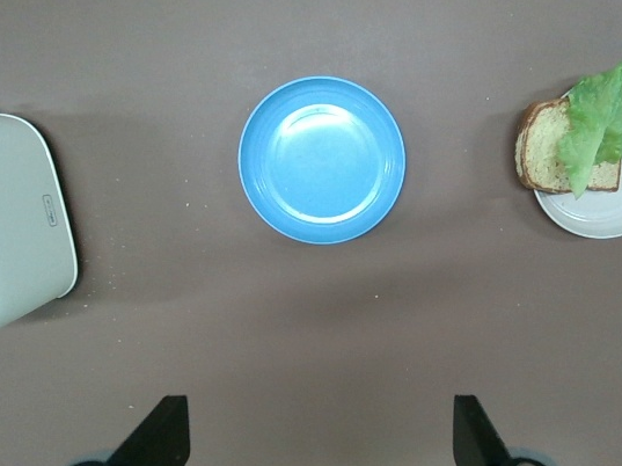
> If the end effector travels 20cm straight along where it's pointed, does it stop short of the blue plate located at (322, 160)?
yes
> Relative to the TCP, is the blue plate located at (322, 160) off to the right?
no
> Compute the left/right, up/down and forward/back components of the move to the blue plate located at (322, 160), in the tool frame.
2.6cm to the left; 11.9cm up; 40.0cm forward
